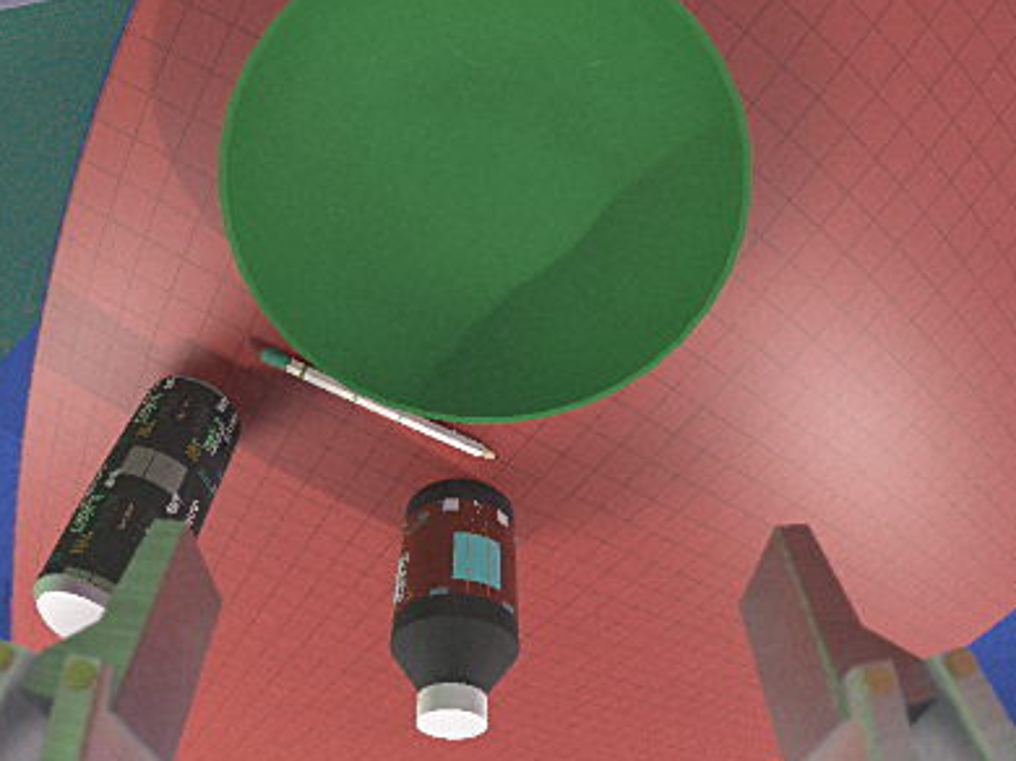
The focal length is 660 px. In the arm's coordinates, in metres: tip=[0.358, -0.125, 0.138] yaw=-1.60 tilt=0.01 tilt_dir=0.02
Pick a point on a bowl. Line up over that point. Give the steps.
Bowl: pixel (485, 173)
Spot straight below the gripper: (483, 197)
Error right in the image ≈ 0.001 m
Error up in the image ≈ 0.010 m
Image right, in the arm's axes = (cos(yaw), sin(yaw)) = (cos(-1.60), sin(-1.60)) = (-0.029, -1.000)
Image up, in the arm's axes = (-sin(yaw), cos(yaw)) = (1.000, -0.029)
Move = error right · image right + error up · image up = 0.001 · (-0.029, -1.000) + 0.010 · (1.000, -0.029) = (0.010, -0.001) m
Goal = tip + move = (0.358, -0.125) + (0.010, -0.001) = (0.368, -0.126) m
Distance to move = √(0.010² + (-0.001)²) = 0.010 m
Lined up to begin with (within 0.02 m)? 0.010 < 0.02, so yes
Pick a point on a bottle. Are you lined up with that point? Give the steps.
Bottle: pixel (457, 603)
Spot straight below the gripper: (483, 197)
Error right in the image ≈ -0.011 m
Error up in the image ≈ -0.150 m
Image right, in the arm's axes = (cos(yaw), sin(yaw)) = (cos(-1.60), sin(-1.60)) = (-0.029, -1.000)
Image up, in the arm's axes = (-sin(yaw), cos(yaw)) = (1.000, -0.029)
Move = error right · image right + error up · image up = -0.011 · (-0.029, -1.000) + (-0.150) · (1.000, -0.029) = (-0.150, 0.015) m
Goal = tip + move = (0.358, -0.125) + (-0.150, 0.015) = (0.208, -0.110) m
Distance to move = √((-0.150)² + 0.015²) = 0.151 m
Lined up (within 0.02 m)? 0.151 ≥ 0.02, so no
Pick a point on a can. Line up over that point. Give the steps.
Can: pixel (134, 491)
Spot straight below the gripper: (483, 197)
Error right in the image ≈ -0.138 m
Error up in the image ≈ -0.086 m
Image right, in the arm's axes = (cos(yaw), sin(yaw)) = (cos(-1.60), sin(-1.60)) = (-0.029, -1.000)
Image up, in the arm's axes = (-sin(yaw), cos(yaw)) = (1.000, -0.029)
Move = error right · image right + error up · image up = -0.138 · (-0.029, -1.000) + (-0.086) · (1.000, -0.029) = (-0.082, 0.140) m
Goal = tip + move = (0.358, -0.125) + (-0.082, 0.140) = (0.276, 0.015) m
Distance to move = √((-0.082)² + 0.140²) = 0.162 m
Lined up to begin with (within 0.02 m)? 0.162 ≥ 0.02, so no
